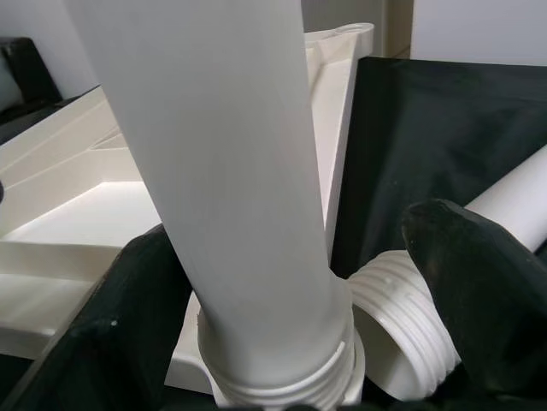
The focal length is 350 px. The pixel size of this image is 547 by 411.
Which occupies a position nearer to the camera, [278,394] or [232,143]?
[232,143]

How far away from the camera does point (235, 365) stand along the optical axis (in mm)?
82

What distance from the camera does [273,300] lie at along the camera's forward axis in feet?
0.227

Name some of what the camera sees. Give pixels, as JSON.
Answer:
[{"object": "spare leg", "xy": [402, 299]}]

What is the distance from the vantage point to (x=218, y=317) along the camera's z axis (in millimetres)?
76

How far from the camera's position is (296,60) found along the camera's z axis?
61 mm

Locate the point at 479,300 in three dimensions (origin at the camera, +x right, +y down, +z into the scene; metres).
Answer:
(0.041, 0.020, 0.069)

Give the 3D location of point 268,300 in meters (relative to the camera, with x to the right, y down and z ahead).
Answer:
(-0.001, 0.020, 0.069)

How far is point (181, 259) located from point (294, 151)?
0.033m

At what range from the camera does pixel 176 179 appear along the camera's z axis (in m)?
0.060

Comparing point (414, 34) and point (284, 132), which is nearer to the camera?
point (284, 132)

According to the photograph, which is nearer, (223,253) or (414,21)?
(223,253)

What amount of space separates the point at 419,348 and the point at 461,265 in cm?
4.9

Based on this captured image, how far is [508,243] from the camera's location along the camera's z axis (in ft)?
0.221

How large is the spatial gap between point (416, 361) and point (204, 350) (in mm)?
67

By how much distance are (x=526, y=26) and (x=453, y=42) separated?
64mm

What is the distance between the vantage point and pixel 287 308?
0.232ft

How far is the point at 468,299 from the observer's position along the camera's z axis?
0.233ft
